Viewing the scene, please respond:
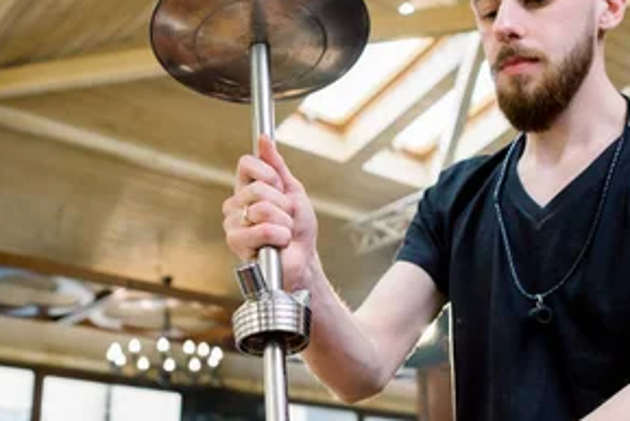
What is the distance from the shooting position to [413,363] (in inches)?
295

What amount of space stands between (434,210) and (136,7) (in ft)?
14.3

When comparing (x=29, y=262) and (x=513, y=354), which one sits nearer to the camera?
(x=513, y=354)

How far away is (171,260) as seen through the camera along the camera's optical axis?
337 inches

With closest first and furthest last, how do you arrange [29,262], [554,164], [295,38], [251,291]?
1. [251,291]
2. [295,38]
3. [554,164]
4. [29,262]

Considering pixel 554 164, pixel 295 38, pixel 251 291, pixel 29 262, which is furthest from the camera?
pixel 29 262

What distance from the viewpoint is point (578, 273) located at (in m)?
0.92

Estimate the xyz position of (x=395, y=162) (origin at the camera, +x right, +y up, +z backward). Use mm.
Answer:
(719, 423, -8136)

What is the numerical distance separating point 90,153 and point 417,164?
3019 mm

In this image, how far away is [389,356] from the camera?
105 centimetres

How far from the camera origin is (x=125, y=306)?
7.72 m

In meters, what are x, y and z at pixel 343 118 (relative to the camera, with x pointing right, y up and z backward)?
(0.23, 0.77, -7.73)

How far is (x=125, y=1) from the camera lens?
16.6 feet

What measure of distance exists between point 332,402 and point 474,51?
713 centimetres

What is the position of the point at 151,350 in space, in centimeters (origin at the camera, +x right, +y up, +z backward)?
(-181, -154, -967)

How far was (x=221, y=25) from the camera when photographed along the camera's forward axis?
834 mm

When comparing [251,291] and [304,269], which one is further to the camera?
[304,269]

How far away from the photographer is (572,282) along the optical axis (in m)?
0.92

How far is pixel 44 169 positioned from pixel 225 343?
2.81 m

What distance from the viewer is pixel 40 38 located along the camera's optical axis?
5387 mm

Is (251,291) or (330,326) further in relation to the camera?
(330,326)

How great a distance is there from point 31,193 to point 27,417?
326 centimetres

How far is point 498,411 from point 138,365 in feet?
23.5
